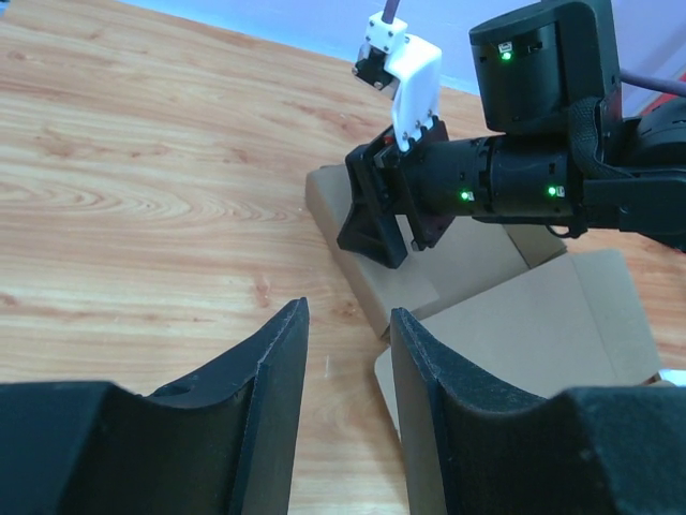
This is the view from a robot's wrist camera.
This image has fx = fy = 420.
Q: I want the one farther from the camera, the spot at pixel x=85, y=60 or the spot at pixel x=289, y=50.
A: That would be the spot at pixel x=289, y=50.
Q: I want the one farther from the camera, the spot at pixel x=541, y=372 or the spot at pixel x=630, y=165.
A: That would be the spot at pixel x=541, y=372.
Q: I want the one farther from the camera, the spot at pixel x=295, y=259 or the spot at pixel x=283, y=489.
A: That would be the spot at pixel x=295, y=259.
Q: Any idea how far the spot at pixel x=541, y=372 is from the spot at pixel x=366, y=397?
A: My estimate is 18.4 cm.
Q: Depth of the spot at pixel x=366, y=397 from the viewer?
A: Depth: 39.8 cm.
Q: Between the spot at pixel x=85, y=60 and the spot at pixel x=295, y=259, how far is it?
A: About 35.2 cm, straight-line.
